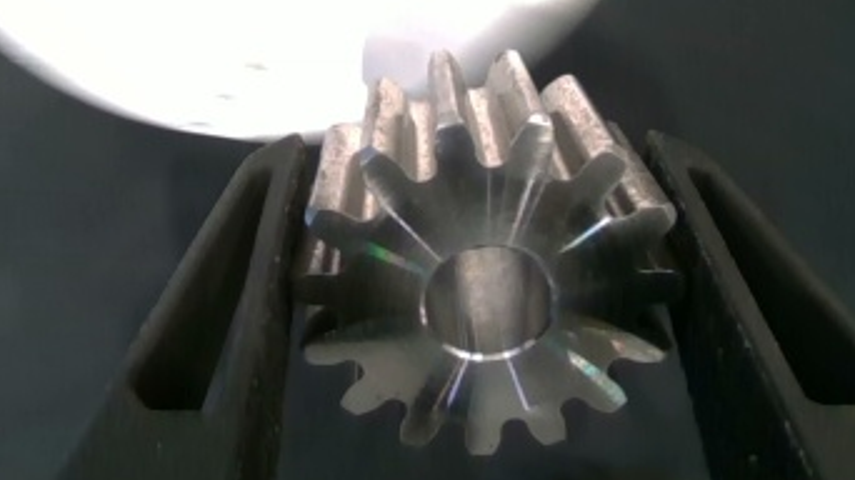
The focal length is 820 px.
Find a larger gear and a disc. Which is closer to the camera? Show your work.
Larger gear: at (488, 276), depth ≈ 10.3 cm
Disc: at (216, 13), depth ≈ 15.7 cm
Depths: 10.3 < 15.7
Closer: larger gear
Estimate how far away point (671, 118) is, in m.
0.167
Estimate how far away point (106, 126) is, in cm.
17.0
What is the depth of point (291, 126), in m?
0.163
